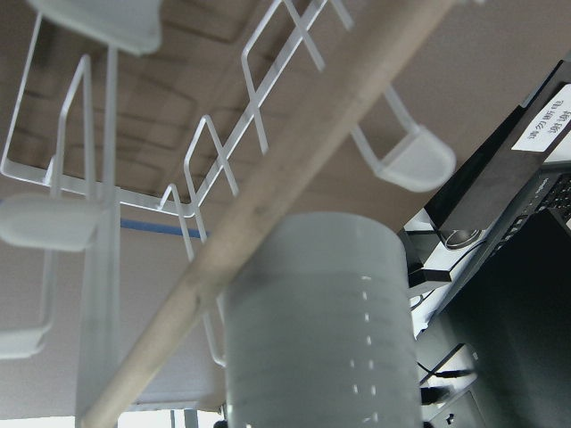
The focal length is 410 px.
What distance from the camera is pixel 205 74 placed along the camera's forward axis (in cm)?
25.9

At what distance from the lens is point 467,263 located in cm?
73.2

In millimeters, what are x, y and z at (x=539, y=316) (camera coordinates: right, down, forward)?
(252, 103, 410)

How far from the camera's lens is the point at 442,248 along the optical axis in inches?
26.53

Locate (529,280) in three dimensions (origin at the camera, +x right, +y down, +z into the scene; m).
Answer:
(0.250, 0.070, 0.424)

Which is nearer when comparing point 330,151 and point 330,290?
point 330,151

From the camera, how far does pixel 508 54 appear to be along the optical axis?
0.307 meters

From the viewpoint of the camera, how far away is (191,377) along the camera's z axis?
1.885ft

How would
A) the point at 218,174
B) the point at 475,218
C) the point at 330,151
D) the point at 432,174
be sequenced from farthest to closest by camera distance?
1. the point at 475,218
2. the point at 218,174
3. the point at 432,174
4. the point at 330,151

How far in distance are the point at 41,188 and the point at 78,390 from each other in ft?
0.509

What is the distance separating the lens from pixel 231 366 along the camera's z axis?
133 millimetres

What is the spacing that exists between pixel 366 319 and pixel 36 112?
236 mm

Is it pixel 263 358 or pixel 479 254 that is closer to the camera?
pixel 263 358

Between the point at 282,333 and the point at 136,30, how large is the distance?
86mm

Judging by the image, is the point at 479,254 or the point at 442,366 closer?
the point at 442,366

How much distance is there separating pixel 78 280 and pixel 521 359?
1.452 feet

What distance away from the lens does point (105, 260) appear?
0.253 m

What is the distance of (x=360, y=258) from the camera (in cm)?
12.7

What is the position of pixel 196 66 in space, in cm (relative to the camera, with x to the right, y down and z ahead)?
(-5.5, -9.0, 25.3)

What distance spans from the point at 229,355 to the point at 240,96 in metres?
0.188

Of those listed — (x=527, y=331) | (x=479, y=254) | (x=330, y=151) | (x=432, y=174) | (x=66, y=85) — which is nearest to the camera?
(x=330, y=151)

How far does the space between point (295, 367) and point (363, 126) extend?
0.241 metres

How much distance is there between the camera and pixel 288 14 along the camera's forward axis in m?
0.240
